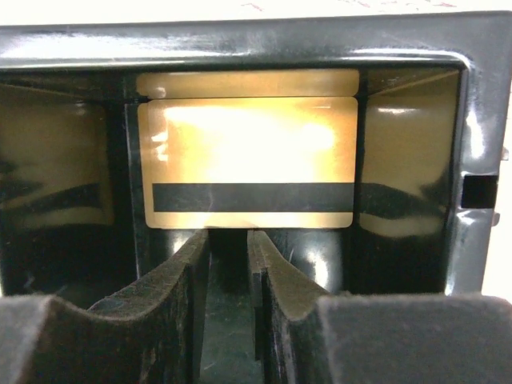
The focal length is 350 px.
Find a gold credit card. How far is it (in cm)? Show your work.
Pixel: (248, 158)
Edge pixels: (142, 163), (355, 162)
Size in pixels = sqrt((355 - 142)^2 + (163 - 162)^2) = 213 px
True size: about 9.1 cm
Distance from the camera = focal length * true size / size in pixels = 350 * 9.1 / 213 = 15.0 cm
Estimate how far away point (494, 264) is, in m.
0.152
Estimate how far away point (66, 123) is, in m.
0.109
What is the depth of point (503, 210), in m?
0.147
